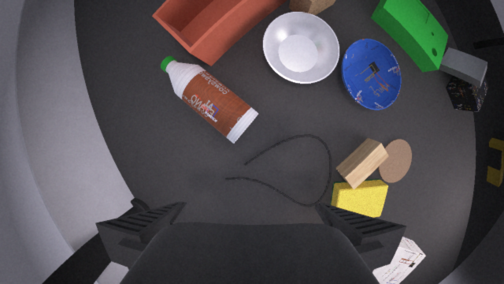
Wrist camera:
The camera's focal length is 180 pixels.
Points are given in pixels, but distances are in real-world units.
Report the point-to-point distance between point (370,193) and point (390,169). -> 8.4 cm.
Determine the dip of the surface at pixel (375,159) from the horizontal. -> 0°.
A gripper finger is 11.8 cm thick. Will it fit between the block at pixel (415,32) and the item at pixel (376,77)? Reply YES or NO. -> NO.
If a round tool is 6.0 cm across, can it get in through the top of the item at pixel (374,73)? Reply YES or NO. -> YES.
